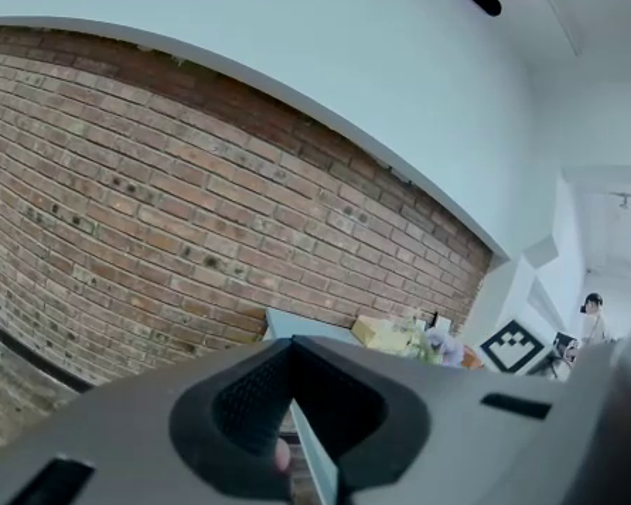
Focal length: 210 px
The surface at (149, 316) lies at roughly 0.627 metres from the camera.
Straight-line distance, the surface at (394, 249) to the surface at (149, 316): 1.014 metres.
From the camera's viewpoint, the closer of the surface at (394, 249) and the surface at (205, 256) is the surface at (205, 256).
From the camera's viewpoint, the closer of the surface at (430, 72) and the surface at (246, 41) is the surface at (246, 41).
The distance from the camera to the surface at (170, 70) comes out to 0.474 metres.
